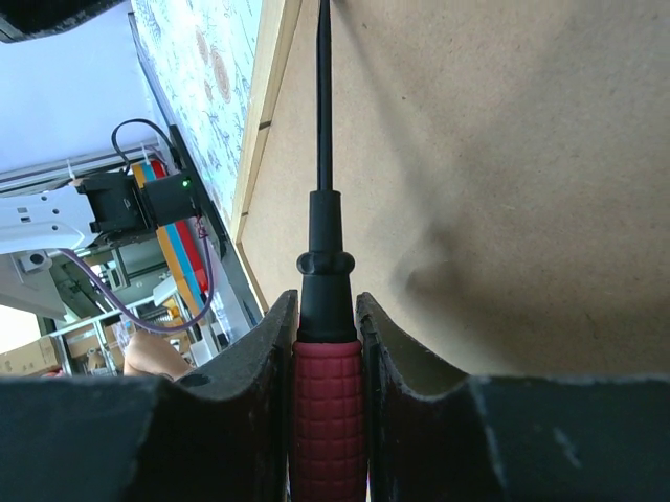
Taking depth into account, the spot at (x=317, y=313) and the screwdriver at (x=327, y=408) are 24 mm apart.
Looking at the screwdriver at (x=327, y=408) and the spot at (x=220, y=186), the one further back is the spot at (x=220, y=186).
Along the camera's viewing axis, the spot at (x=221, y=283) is 697 mm out.
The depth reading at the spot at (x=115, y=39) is 655 mm.
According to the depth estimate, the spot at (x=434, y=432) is 49 mm from the camera.
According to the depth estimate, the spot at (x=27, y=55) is 614 mm from the camera.
